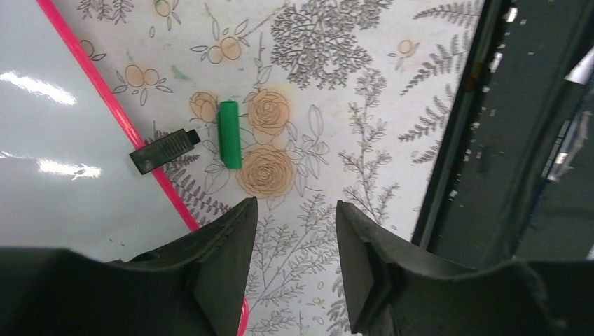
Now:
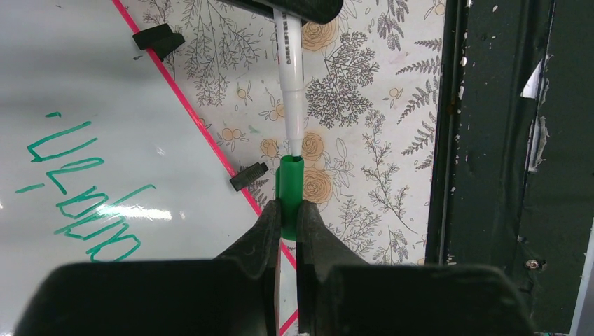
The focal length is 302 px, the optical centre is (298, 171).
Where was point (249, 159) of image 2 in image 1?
[170, 122]
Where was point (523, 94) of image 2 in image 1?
[570, 77]
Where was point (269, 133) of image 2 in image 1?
[206, 83]
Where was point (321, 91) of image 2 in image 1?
[298, 26]
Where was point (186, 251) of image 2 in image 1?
hidden
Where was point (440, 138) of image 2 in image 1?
[451, 123]
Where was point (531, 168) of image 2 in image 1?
[551, 176]
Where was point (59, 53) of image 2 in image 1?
out of view
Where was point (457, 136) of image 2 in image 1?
[475, 124]
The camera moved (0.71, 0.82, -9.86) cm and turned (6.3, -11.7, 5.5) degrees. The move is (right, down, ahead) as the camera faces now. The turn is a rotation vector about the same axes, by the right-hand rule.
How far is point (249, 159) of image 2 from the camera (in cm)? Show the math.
Match in image 1: (170, 122)
Lens distortion: small
Without the rotation = (170, 122) rotated by (-6.3, 11.7, -5.5) degrees = (236, 166)
Disparity in x = 236 - 249 = -13 px
Pixels from centre = 236 - 298 = -62 px
Depth = (focal length * move right - pixels from centre * move ahead) / disparity = (302 * 0.71 - (-62) * (-9.86)) / (-13) = (214.42 - 611.32) / (-13) = -396.9 / (-13) = 30.5 cm
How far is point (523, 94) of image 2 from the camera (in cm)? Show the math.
Match in image 1: (570, 77)
Lens distortion: small
Without the rotation = (570, 77) rotated by (-6.3, 11.7, -5.5) degrees = (682, 61)
Disparity in x = 682 - 523 = 159 px
Pixels from centre = 682 - 298 = 384 px
Depth = (focal length * move right - pixels from centre * move ahead) / disparity = (302 * 0.71 - 384 * (-9.86)) / 159 = (214.42 - (-3786.24)) / 159 = 4000.66 / 159 = 25.2 cm
